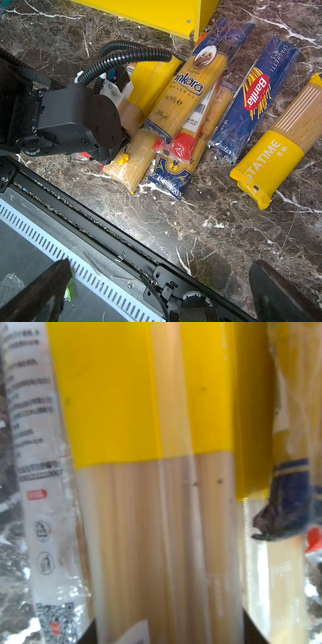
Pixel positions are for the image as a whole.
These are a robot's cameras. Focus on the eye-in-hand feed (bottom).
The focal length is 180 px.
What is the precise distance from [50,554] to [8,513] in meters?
0.06

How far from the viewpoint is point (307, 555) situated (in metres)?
0.10

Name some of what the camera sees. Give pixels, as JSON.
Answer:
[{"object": "yellow-ended pack", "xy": [155, 532]}]

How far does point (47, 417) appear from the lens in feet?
0.30

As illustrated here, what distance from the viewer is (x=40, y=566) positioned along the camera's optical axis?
9.6 cm

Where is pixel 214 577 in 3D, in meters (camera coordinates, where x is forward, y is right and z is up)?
(0.062, 0.018, -0.030)

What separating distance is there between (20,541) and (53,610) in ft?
0.20

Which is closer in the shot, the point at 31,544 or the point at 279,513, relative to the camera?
the point at 279,513

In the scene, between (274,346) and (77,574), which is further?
(77,574)

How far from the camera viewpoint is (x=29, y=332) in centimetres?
9.1

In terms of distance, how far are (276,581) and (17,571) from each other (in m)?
0.17

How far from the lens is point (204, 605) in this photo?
0.06m

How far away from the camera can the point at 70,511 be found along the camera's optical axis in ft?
0.31

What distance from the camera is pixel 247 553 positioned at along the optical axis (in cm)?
9.3

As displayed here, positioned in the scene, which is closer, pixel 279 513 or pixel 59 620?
pixel 279 513

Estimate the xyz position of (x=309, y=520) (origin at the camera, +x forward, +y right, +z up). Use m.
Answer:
(0.059, 0.050, -0.012)

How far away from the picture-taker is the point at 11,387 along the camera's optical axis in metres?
0.10

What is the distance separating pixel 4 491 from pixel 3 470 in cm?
1.4
